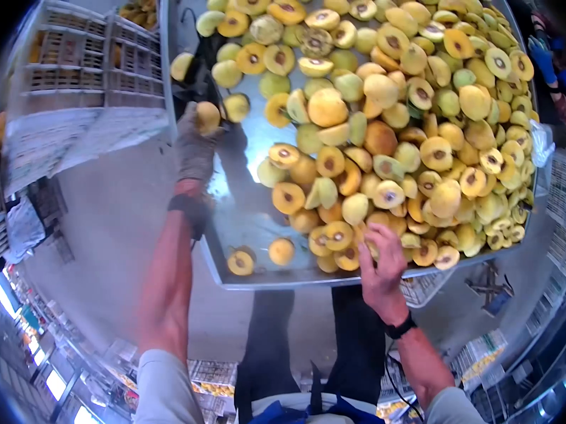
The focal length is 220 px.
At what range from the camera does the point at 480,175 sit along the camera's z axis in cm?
32.0

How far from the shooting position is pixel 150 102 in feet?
1.614

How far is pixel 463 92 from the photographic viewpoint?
276mm

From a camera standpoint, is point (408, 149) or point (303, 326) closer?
point (408, 149)

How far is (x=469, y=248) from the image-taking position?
1.414 ft

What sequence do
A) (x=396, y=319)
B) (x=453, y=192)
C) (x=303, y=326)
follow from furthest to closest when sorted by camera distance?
(x=303, y=326)
(x=453, y=192)
(x=396, y=319)

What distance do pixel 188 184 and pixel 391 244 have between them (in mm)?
347

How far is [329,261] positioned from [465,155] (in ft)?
1.408

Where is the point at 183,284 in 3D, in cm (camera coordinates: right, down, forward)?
(-14.9, 10.7, 28.8)

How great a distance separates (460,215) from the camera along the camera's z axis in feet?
1.327

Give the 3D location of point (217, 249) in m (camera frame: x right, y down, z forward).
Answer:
(-0.188, 0.108, 0.602)

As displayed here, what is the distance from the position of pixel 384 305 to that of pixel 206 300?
1.540 m

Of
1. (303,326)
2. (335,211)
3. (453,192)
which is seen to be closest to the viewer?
(453,192)

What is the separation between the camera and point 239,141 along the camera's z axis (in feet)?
1.618

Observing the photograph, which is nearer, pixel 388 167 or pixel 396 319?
pixel 396 319

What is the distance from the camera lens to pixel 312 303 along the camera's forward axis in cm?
130.0

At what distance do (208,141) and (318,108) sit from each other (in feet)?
0.695

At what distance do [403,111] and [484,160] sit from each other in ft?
0.728

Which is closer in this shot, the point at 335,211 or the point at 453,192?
the point at 453,192

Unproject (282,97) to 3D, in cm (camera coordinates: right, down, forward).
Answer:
(-0.2, -23.0, 39.4)

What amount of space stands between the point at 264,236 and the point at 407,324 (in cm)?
40.6

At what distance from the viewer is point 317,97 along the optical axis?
370mm

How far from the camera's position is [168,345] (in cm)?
21.5
